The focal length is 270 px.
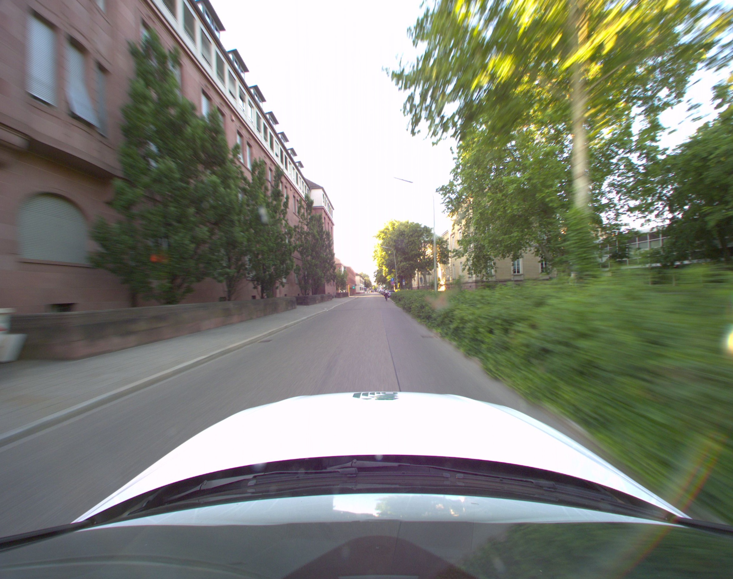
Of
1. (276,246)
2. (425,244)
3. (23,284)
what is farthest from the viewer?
(425,244)

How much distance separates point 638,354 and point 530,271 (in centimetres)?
5366

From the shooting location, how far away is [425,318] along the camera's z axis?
38.8 feet

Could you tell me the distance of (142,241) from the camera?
922 cm

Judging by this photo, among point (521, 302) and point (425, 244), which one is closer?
point (521, 302)

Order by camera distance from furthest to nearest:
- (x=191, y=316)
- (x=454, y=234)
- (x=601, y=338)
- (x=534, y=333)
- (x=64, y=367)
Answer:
(x=454, y=234)
(x=191, y=316)
(x=64, y=367)
(x=534, y=333)
(x=601, y=338)

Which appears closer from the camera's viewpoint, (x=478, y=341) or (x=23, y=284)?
(x=478, y=341)

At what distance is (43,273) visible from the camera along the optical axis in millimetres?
8166

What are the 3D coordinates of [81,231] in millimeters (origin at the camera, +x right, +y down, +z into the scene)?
(-10075, -1939, 9522)

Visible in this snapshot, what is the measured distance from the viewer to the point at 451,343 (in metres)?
7.58

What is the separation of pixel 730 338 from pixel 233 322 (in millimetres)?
14724

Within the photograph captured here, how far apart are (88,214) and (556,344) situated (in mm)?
14143

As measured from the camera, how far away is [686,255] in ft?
118

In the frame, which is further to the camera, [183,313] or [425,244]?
[425,244]

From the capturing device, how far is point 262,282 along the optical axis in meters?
19.0

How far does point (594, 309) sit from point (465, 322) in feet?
10.8

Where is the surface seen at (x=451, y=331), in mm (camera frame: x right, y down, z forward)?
(2340, 1263, 8053)

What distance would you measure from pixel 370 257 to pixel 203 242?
63373mm

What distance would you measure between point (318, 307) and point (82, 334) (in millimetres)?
20494

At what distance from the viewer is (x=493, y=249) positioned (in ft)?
89.7

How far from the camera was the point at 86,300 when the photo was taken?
9336 mm

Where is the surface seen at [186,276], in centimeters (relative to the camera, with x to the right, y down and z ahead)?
(-688, -41, 1016)

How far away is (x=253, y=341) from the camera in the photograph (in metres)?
9.44
